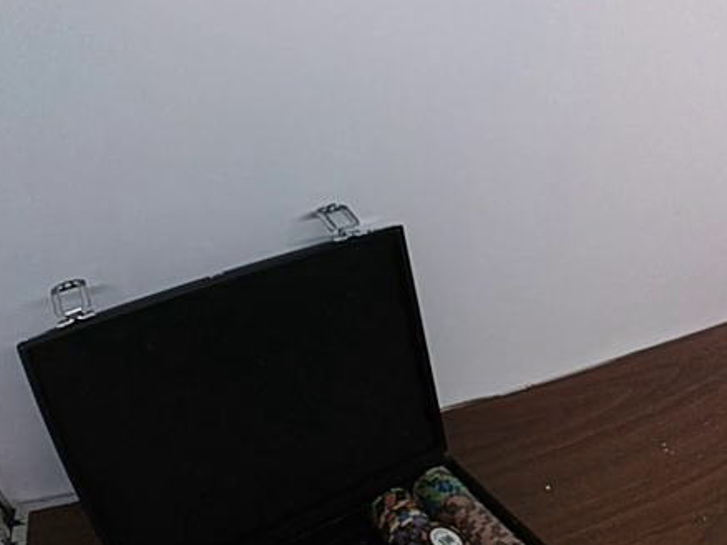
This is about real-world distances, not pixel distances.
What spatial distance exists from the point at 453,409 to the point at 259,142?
33.7 cm

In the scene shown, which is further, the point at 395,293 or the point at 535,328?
the point at 535,328

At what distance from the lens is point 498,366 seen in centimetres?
57.9

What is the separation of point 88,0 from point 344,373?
1.110 feet

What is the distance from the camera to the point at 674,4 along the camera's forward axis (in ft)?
1.496

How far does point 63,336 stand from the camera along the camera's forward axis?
0.326 m

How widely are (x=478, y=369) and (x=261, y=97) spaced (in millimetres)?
350

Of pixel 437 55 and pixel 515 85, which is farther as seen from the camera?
pixel 515 85

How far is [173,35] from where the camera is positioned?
0.364m

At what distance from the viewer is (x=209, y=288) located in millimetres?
374

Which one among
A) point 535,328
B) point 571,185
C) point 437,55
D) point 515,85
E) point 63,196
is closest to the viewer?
point 63,196

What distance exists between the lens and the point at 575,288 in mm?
567

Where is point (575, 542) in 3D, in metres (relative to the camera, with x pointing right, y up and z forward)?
(0.175, -0.227, 0.407)

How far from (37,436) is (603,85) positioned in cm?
63.2

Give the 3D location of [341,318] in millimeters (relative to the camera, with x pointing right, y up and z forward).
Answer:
(-17, -35, 425)

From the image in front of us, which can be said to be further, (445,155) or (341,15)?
(445,155)

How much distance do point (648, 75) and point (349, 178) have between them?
0.317 meters

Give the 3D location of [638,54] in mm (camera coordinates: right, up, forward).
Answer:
(261, 219, 472)

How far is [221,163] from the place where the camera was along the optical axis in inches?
16.29

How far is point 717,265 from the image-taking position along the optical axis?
63.0 centimetres

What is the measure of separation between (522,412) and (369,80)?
367 millimetres

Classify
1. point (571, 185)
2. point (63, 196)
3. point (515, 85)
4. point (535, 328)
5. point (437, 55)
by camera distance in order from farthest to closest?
point (535, 328) > point (571, 185) > point (515, 85) > point (437, 55) > point (63, 196)

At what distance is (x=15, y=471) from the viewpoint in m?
0.467
